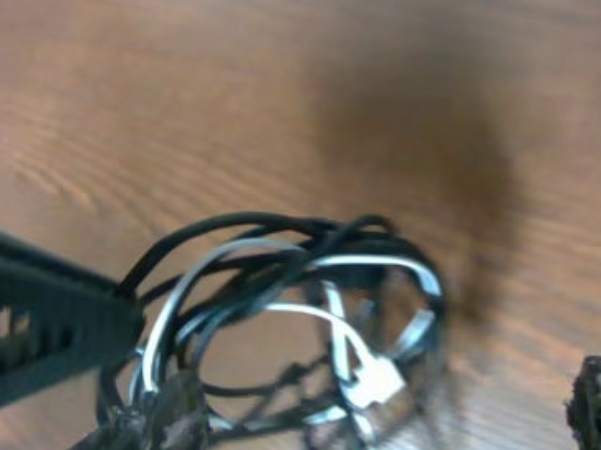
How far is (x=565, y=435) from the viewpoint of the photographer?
235 mm

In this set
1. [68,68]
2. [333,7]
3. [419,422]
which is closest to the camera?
[419,422]

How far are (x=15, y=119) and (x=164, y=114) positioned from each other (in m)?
0.21

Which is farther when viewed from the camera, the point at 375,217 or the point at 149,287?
the point at 149,287

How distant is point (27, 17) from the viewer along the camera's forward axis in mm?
633

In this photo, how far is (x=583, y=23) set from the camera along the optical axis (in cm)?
28.3

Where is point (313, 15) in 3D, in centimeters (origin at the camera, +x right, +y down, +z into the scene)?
(1.1, -15.4, 39.8)

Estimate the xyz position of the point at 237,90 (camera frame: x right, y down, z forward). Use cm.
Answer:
(-4.6, -10.3, 41.9)

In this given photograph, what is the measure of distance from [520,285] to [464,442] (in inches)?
3.31

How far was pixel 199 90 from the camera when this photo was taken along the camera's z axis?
0.44 m

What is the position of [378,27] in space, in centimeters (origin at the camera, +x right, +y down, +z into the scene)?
(5.4, -13.5, 36.2)

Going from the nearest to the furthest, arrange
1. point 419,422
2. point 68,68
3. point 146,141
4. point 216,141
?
1. point 419,422
2. point 216,141
3. point 146,141
4. point 68,68

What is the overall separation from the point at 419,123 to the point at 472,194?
0.06m

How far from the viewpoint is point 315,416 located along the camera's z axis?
0.31m

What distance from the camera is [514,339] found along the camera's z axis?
25.9cm

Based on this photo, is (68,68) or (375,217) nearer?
(375,217)

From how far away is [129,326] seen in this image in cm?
16.2

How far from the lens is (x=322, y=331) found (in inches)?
12.67

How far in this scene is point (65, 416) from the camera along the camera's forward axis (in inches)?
16.62

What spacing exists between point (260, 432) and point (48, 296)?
0.712 ft

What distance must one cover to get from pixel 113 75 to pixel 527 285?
0.41m

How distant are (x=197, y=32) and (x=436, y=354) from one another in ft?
1.10

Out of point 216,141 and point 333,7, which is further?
point 216,141
